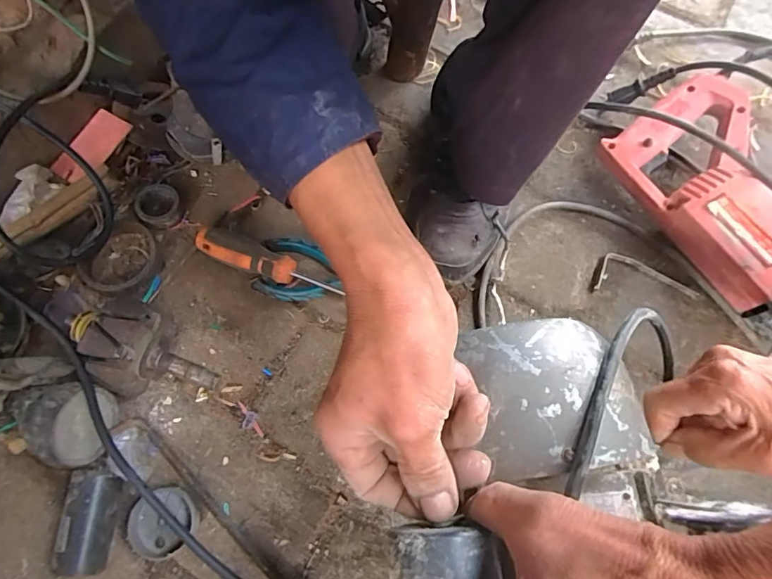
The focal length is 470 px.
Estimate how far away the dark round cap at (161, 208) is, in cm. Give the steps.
Edge pixels: (133, 206), (182, 206)
Physical size ≈ 5.3 cm
Size in the image = 182 - 133 = 49 px
Distance from the camera = focal length * physical size / size in the image = 470 * 5.3 / 49 = 50.8 cm
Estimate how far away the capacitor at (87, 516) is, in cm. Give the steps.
Edge pixels: (98, 468), (74, 576)
Physical size ≈ 9.3 cm
Size in the image = sqrt((98 - 74)^2 + (576 - 468)^2) = 111 px
Distance from the camera = focal length * physical size / size in the image = 470 * 9.3 / 111 = 39.4 cm
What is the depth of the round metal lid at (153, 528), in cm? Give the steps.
Edge pixels: (163, 486), (163, 560)
Physical size ≈ 6.3 cm
Size in the image = 560 - 486 = 74 px
Distance from the camera = focal length * physical size / size in the image = 470 * 6.3 / 74 = 40.0 cm
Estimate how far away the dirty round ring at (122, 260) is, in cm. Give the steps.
Edge pixels: (149, 229), (91, 289)
Physical size ≈ 8.5 cm
Size in the image = sqrt((149 - 91)^2 + (289 - 229)^2) = 83 px
Distance from the camera = focal length * physical size / size in the image = 470 * 8.5 / 83 = 48.1 cm
